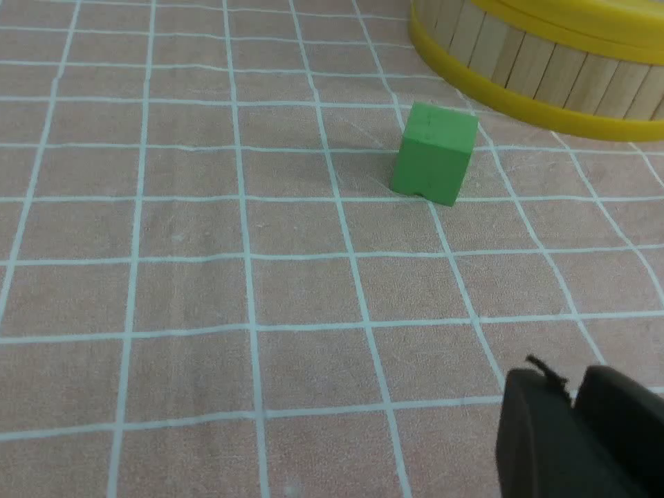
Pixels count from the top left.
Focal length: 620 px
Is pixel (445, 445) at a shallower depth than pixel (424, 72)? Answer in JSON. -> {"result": true}
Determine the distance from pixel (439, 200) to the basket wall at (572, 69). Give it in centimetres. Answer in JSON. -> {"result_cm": 12.1}
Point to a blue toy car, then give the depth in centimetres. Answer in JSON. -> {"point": null, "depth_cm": null}
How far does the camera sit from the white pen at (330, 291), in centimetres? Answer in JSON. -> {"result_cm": null}
